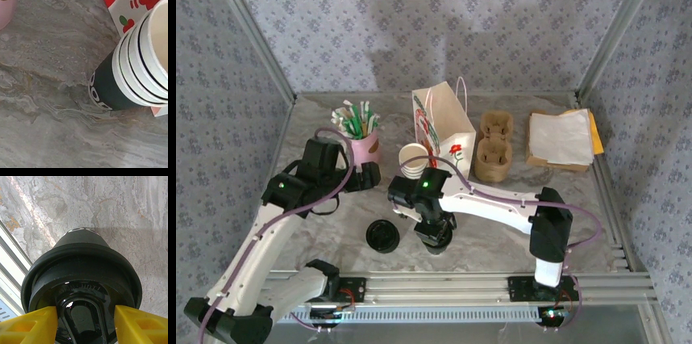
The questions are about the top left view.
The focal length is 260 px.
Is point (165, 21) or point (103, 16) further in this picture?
point (103, 16)

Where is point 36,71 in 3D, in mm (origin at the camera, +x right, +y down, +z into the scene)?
(-63, -17, 340)

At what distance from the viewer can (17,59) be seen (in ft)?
1.100

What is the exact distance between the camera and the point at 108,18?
40.3cm

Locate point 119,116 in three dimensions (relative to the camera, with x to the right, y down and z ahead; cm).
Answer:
(4.9, 4.6, 36.6)

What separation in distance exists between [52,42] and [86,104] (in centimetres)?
9.7

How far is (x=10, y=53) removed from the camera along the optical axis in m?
0.334

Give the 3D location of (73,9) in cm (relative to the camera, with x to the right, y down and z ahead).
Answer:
(-1.5, -10.6, 38.5)

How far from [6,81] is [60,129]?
9.2 cm

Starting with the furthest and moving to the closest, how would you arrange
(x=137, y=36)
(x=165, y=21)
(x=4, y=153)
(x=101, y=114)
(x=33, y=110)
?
(x=101, y=114)
(x=33, y=110)
(x=4, y=153)
(x=165, y=21)
(x=137, y=36)

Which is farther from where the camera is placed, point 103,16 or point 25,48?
point 103,16

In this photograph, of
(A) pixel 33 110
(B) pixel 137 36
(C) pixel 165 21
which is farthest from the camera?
(A) pixel 33 110

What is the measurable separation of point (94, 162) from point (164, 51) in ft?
0.532

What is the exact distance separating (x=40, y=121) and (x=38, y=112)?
0.51 inches

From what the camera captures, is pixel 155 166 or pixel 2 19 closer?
pixel 2 19

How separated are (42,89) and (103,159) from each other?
12.3 centimetres

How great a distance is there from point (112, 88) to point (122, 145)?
0.369ft

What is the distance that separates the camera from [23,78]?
33.1 cm

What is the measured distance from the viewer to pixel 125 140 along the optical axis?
360 millimetres

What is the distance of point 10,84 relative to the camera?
323 mm

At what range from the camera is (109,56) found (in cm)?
28.7

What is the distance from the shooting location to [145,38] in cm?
21.5

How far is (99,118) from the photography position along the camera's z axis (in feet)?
1.163
